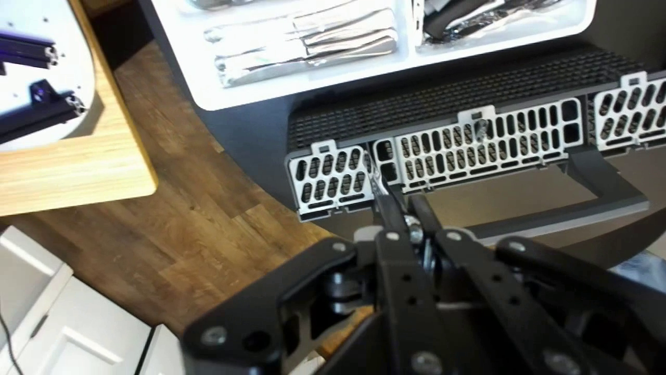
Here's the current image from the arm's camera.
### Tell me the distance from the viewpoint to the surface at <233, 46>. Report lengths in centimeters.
around 48.2 cm

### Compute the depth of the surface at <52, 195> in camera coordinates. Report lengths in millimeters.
around 580 mm

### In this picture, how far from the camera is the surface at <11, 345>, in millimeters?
around 1356 mm

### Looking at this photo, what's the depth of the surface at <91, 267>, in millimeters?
around 1699 mm

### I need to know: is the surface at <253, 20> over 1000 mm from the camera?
no

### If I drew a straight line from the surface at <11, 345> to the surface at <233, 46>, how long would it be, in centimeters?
around 153.3 cm

